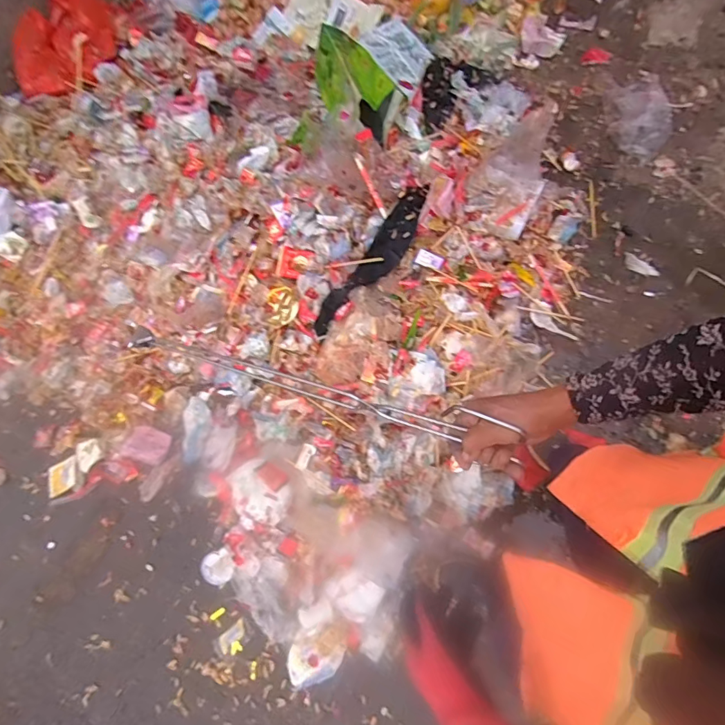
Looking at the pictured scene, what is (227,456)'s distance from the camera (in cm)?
127.6

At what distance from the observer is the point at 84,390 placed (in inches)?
55.09

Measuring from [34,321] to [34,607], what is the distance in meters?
0.80

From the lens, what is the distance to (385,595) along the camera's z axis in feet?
3.81

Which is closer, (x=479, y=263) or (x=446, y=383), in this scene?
(x=446, y=383)

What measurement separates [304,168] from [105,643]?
4.599ft

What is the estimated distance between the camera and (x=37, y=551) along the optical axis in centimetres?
128.7

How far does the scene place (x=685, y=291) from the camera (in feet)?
4.78

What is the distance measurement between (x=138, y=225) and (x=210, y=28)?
890 millimetres

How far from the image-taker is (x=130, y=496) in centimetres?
132.7

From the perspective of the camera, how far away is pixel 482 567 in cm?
119.4

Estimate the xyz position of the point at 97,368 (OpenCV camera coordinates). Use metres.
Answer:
(-0.774, 0.017, 1.337)

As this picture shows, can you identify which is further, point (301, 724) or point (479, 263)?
point (479, 263)

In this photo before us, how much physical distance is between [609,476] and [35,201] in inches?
63.31

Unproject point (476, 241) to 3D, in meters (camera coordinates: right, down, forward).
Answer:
(0.365, -0.387, 1.455)

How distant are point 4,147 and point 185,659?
160.6 cm

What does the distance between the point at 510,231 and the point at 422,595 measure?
3.979 feet

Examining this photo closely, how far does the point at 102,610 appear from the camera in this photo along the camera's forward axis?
124.0 cm

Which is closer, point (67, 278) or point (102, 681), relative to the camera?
point (102, 681)

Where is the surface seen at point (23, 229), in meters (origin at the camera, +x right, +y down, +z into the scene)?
(-1.008, -0.395, 1.357)

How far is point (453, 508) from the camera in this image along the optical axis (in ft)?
3.90
